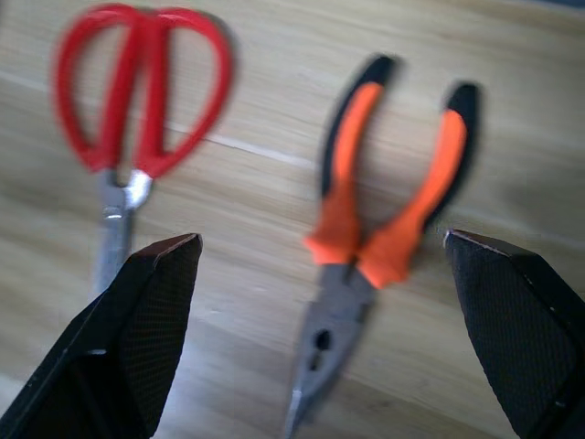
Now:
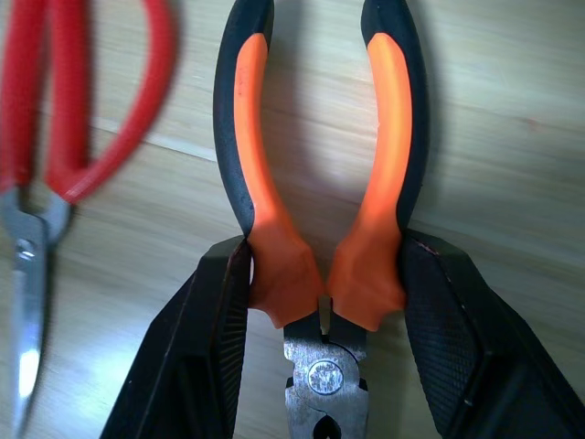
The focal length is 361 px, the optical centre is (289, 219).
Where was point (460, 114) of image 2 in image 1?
[424, 127]
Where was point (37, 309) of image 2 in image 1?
[117, 256]
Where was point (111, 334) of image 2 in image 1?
hidden
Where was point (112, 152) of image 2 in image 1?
[183, 146]
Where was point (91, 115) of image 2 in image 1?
[168, 120]
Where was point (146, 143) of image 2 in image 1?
[207, 140]
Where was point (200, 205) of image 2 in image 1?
[246, 183]
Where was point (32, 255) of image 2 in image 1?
[116, 218]
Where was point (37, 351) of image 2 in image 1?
hidden
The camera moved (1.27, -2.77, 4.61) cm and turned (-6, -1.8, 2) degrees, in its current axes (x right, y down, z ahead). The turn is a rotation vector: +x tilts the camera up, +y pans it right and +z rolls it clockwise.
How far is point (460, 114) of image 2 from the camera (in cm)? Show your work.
In image 1: (424, 127)
Lens distortion: small
Without the rotation = (424, 127) rotated by (6, 1.8, -2) degrees = (438, 79)
Disparity in y = 79 - 114 = -35 px
Pixels from centre = 79 - 219 = -140 px
Depth = (focal length · move down - pixels from centre · move ahead) / disparity = (361 · (-2.77) - (-140) · 4.61) / (-35) = (-999.97 - (-645.4)) / (-35) = -354.57 / (-35) = 10.1 cm
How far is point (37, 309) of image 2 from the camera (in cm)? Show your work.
In image 1: (117, 256)
Lens distortion: small
Without the rotation = (117, 256) rotated by (6, 1.8, -2) degrees = (132, 223)
Disparity in x = 132 - 37 = 95 px
Pixels from centre = 132 - 289 = -157 px
Depth = (focal length · move right - pixels from centre · move ahead) / disparity = (361 · 1.27 - (-157) · 4.61) / 95 = (458.47 - (-723.77)) / 95 = 1182.24 / 95 = 12.4 cm
